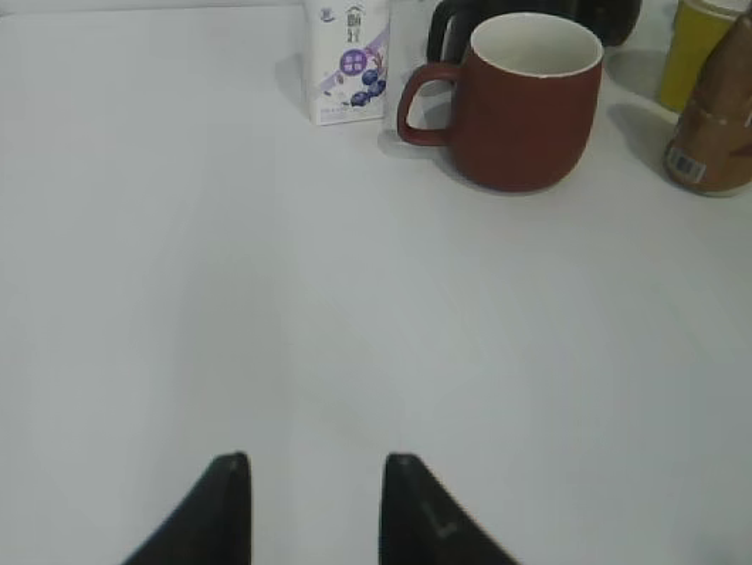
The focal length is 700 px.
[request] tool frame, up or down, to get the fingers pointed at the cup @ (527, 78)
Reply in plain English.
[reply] For pointing at the cup @ (527, 78), the required vertical shift in the gripper's own frame is up.
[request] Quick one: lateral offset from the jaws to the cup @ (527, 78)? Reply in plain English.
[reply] To be in line with the cup @ (527, 78), the fingertips should slide 4.8 in to the right.
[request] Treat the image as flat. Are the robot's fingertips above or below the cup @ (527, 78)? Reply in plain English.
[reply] The robot's fingertips appear below the cup @ (527, 78) in the image.
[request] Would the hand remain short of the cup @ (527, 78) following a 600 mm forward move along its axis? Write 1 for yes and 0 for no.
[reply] 0
